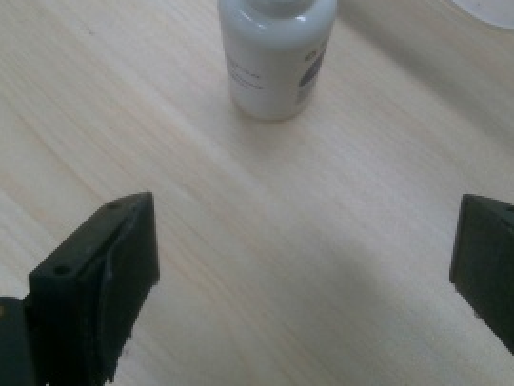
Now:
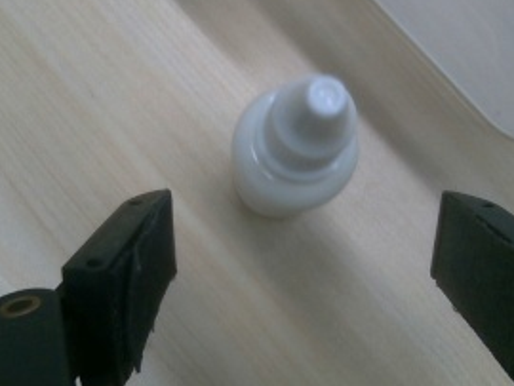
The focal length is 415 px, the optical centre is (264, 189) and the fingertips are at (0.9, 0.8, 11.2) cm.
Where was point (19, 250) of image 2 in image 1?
[31, 175]
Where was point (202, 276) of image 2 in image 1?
[209, 184]
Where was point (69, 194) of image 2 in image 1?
[75, 122]
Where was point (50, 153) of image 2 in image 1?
[55, 86]
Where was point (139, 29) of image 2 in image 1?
out of view
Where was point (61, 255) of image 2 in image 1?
[71, 178]
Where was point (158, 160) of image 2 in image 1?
[157, 82]
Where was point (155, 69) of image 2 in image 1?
[146, 3]
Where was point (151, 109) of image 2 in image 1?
[146, 38]
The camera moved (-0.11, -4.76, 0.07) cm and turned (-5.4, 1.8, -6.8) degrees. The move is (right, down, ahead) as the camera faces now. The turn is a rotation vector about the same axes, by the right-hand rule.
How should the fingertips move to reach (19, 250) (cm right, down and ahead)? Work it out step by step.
In image 1: (31, 175)
Lens distortion: small
Corrected for the turn = (31, 175) rotated by (5.4, -1.8, 6.8) degrees = (17, 106)
Parallax in y = 106 - 250 = -144 px
Pixels from centre = 106 - 189 = -83 px
Depth = (focal length * move down - pixels from centre * move ahead) / parallax = (415 * (-4.76) - (-83) * 0.07) / (-144) = (-1975.4 - (-5.81)) / (-144) = -1969.59 / (-144) = 13.7 cm
Right of the camera = (x - centre x) * depth / focal length = (19 - 264) * 13.7 / 415 = -8.1 cm
Down from the camera = (y - centre y) * depth / focal length = (250 - 189) * 13.7 / 415 = 2.0 cm
From the fingertips = (right, down, depth) - fingertips = (-8.1, 2.0, 13.7) - (0.9, 0.8, 11.2) = (-9.0, 1.2, 2.5) cm
Between the fingers? no
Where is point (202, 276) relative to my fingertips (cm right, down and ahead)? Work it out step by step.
In image 1: (209, 184)
Lens distortion: small
Corrected for the turn = (209, 184) rotated by (5.4, -1.8, 6.8) degrees = (199, 137)
Parallax in y = 137 - 276 = -139 px
Pixels from centre = 137 - 189 = -52 px
Depth = (focal length * move down - pixels from centre * move ahead) / parallax = (415 * (-4.76) - (-52) * 0.07) / (-139) = (-1975.4 - (-3.64)) / (-139) = -1971.76 / (-139) = 14.2 cm
Right of the camera = (x - centre x) * depth / focal length = (202 - 264) * 14.2 / 415 = -2.1 cm
Down from the camera = (y - centre y) * depth / focal length = (276 - 189) * 14.2 / 415 = 3.0 cm
From the fingertips = (right, down, depth) - fingertips = (-2.1, 3.0, 14.2) - (0.9, 0.8, 11.2) = (-3.0, 2.2, 3.0) cm
Between the fingers? no
